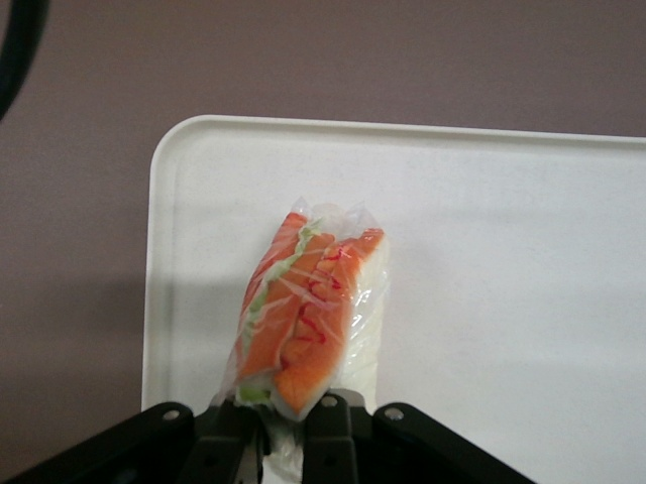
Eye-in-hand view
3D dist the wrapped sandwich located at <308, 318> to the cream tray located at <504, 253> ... 6 in
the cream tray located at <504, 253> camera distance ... 9 in
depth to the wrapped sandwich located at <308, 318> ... 6 in
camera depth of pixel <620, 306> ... 9 in
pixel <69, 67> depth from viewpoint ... 9 in
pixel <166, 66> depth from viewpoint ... 9 in
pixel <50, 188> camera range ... 9 in
